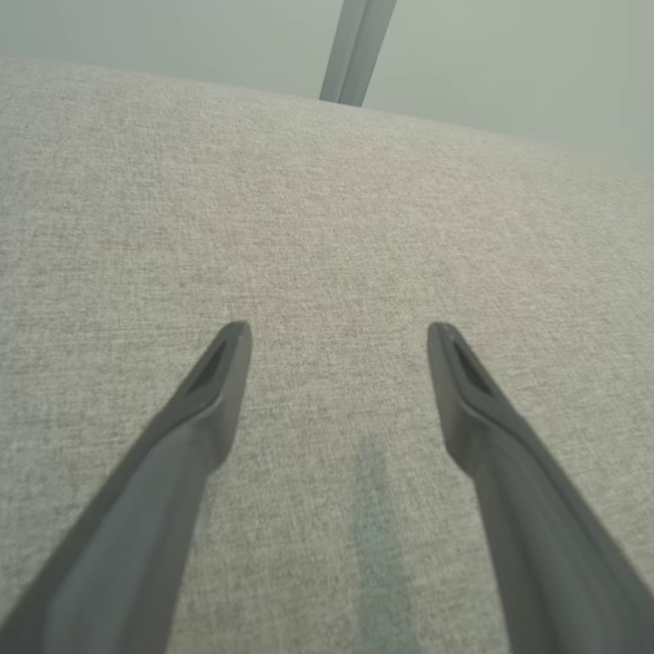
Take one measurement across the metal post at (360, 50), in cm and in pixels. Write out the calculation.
Actual size ≈ 6.7 cm
Opposite edges: (332, 43), (378, 55)
Size in pixels = √((378 − 332)² + (55 − 43)²) = 48 px
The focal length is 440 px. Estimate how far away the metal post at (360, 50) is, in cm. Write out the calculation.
Distance from the camera = focal length × actual size / size in pixels = 440 × 6.7 / 48 = 61.4 cm
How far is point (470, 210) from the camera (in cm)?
24.0
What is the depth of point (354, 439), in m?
0.130
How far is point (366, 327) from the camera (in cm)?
16.0
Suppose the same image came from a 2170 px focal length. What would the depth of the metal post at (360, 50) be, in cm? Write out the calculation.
Distance from the camera = focal length × actual size / size in pixels = 2170 × 6.7 / 48 = 302.9 cm
